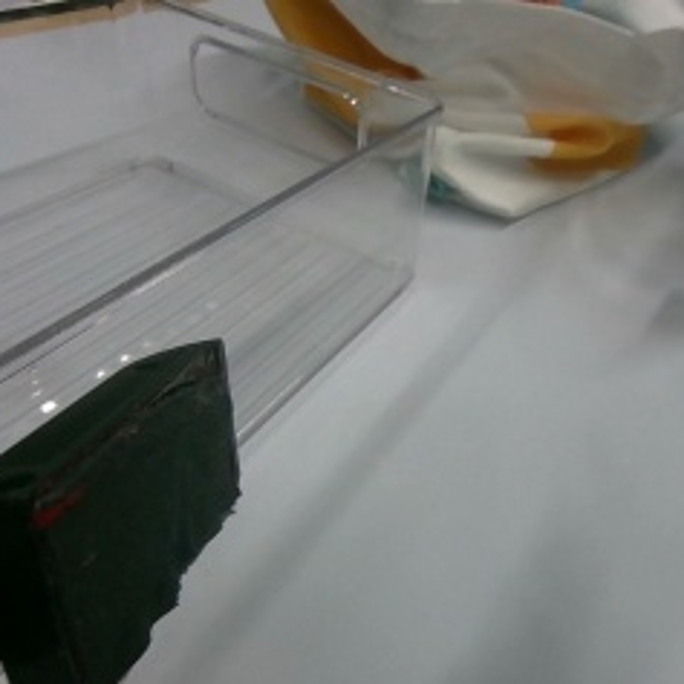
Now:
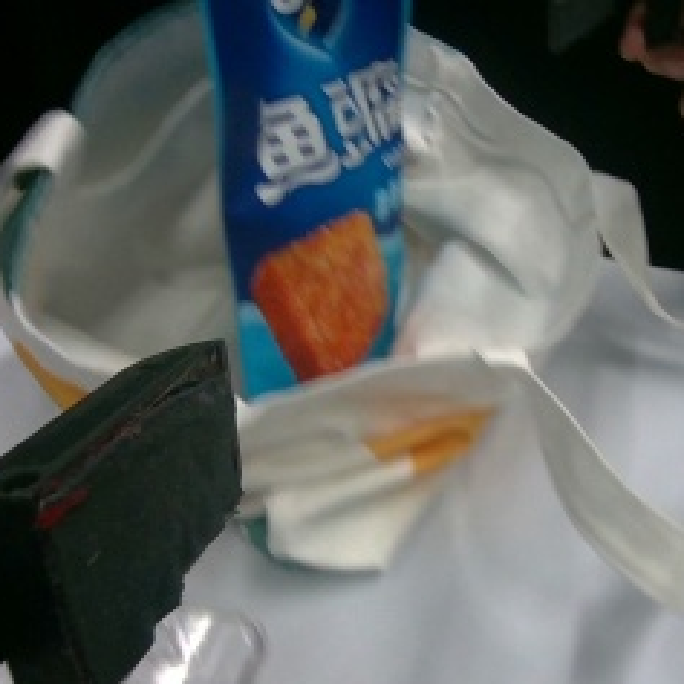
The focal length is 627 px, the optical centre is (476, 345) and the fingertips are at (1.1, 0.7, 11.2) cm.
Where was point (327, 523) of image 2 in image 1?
[475, 164]
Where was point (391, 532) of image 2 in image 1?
[523, 195]
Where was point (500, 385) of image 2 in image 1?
[650, 105]
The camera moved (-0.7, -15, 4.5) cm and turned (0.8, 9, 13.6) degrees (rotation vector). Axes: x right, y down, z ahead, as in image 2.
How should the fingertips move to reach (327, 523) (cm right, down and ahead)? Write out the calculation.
Same point in image 1: (475, 164)
Lens distortion: small
With the camera's turn undone = (475, 164) rotated by (-0.8, -9, -13.6) degrees = (334, 187)
Disparity in y = 187 − 523 = -336 px
Pixels from centre = 187 − 345 = -158 px
Depth = (focal length × move down − pixels from centre × move ahead) ÷ disparity = (627 × (-15) − (-158) × 4.5) ÷ (-336) = (-9405 − (-711)) ÷ (-336) = -8694 ÷ (-336) = 25.9 cm
Right of the camera = (x − centre x) × depth ÷ focal length = (327 − 476) × 25.9 ÷ 627 = -6.2 cm
Down from the camera = (y − centre y) × depth ÷ focal length = (523 − 345) × 25.9 ÷ 627 = 7.4 cm
Offset = (right, down, depth) − fingertips = (-6.2, 7.4, 25.9) − (1.1, 0.7, 11.2) = (-7.3, 6.7, 14.7) cm
Between the fingers? no
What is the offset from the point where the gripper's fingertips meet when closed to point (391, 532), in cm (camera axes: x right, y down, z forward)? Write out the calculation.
Same point in image 1: (523, 195)
Lens distortion: small
With the camera's turn undone = (523, 195) rotated by (-0.8, -9, -13.6) degrees = (390, 208)
Disparity in y = 208 − 532 = -324 px
Pixels from centre = 208 − 345 = -137 px
Depth = (focal length × move down − pixels from centre × move ahead) ÷ disparity = (627 × (-15) − (-137) × 4.5) ÷ (-324) = (-9405 − (-616.5)) ÷ (-324) = -8788.5 ÷ (-324) = 27.1 cm
Right of the camera = (x − centre x) × depth ÷ focal length = (391 − 476) × 27.1 ÷ 627 = -3.7 cm
Down from the camera = (y − centre y) × depth ÷ focal length = (532 − 345) × 27.1 ÷ 627 = 8.1 cm
Offset = (right, down, depth) − fingertips = (-3.7, 8.1, 27.1) − (1.1, 0.7, 11.2) = (-4.8, 7.4, 15.9) cm
Between the fingers? no
